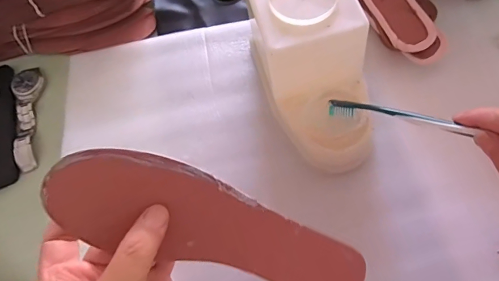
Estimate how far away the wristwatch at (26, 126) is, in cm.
46.0
